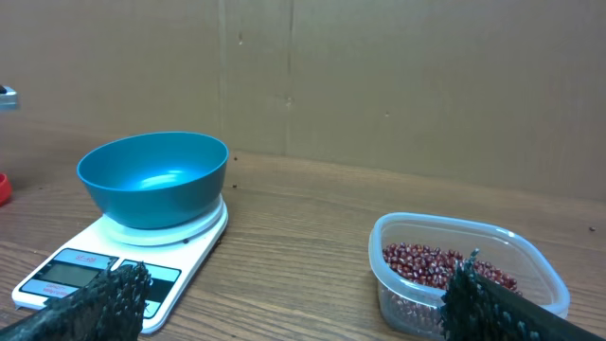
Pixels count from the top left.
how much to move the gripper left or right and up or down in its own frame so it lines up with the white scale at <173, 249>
Left 5.6 in / down 5.9 in
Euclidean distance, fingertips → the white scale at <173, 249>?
11.2 in
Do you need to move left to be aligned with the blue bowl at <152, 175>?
Yes
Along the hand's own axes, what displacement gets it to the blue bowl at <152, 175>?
Left 8.4 in / down 4.7 in / forward 12.6 in
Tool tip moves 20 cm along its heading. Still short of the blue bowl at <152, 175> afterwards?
Yes
